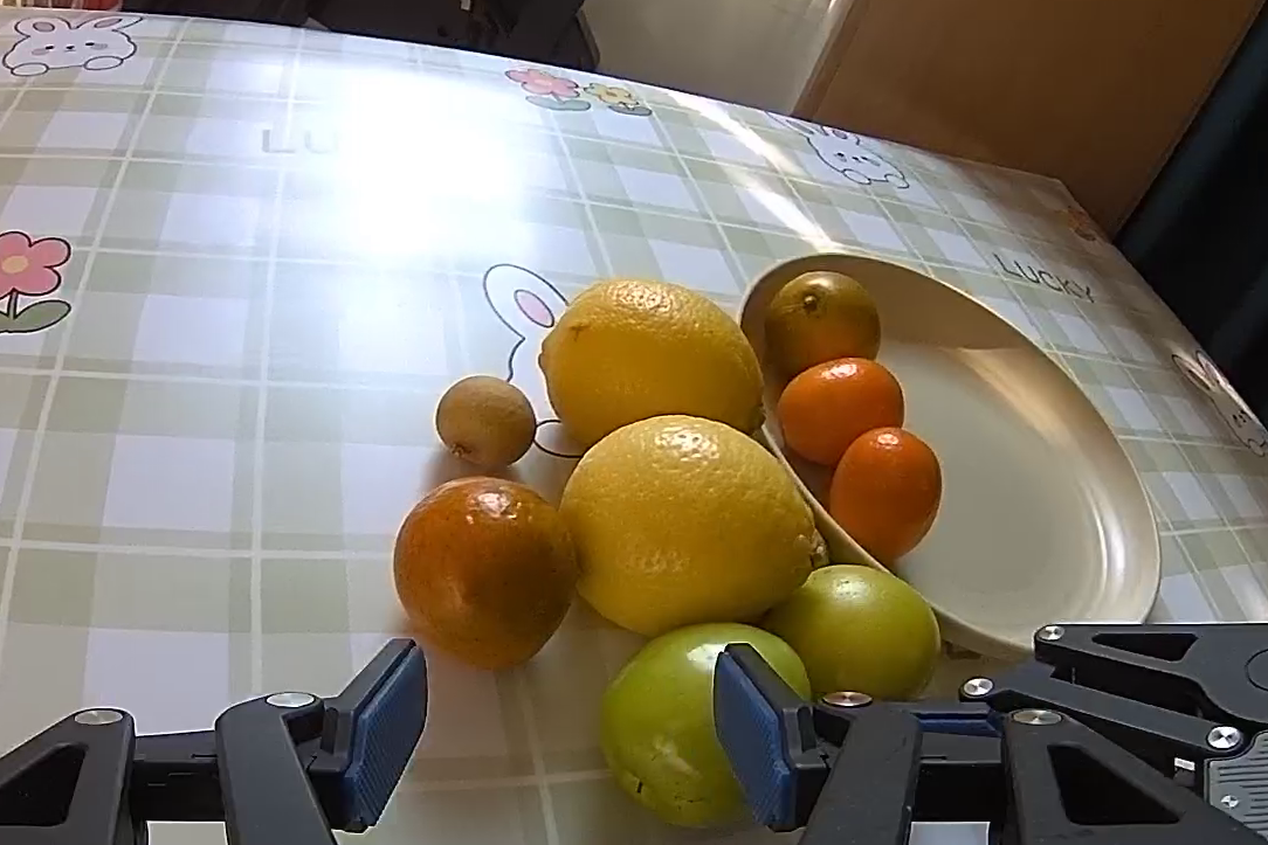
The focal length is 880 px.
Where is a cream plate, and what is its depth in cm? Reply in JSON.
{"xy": [1041, 532], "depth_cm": 30.1}
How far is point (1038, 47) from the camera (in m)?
0.580
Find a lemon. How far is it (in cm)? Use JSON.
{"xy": [690, 527], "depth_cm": 19.4}
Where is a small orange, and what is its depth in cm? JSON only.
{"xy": [886, 484], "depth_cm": 24.6}
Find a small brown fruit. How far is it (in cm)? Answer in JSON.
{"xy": [482, 416], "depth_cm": 23.7}
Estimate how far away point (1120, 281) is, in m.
0.530
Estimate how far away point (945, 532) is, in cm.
28.6
